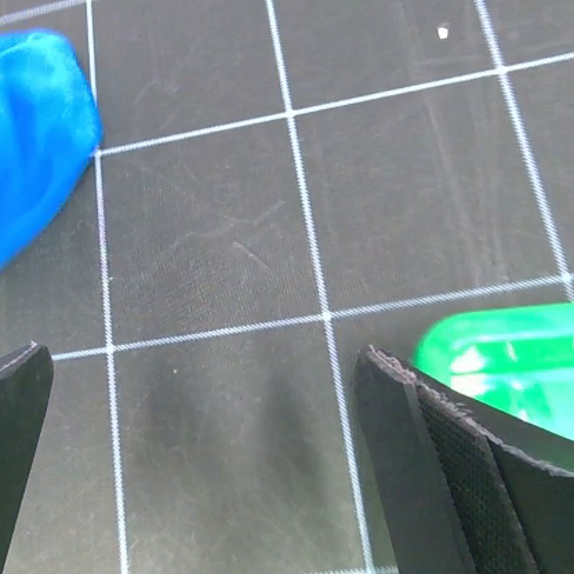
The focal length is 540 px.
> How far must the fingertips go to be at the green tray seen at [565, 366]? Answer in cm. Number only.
15.9
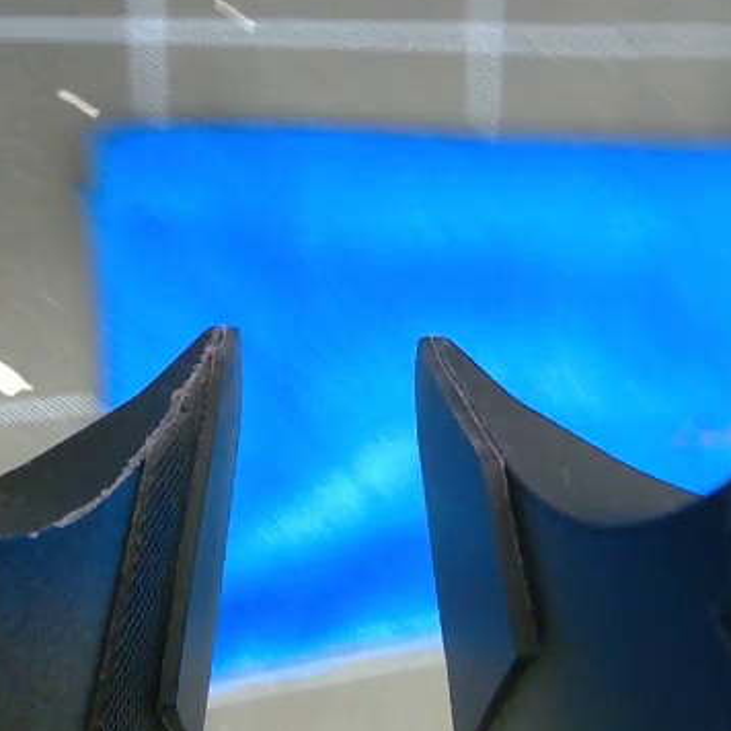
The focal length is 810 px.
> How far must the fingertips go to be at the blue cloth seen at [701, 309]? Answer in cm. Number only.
19.0
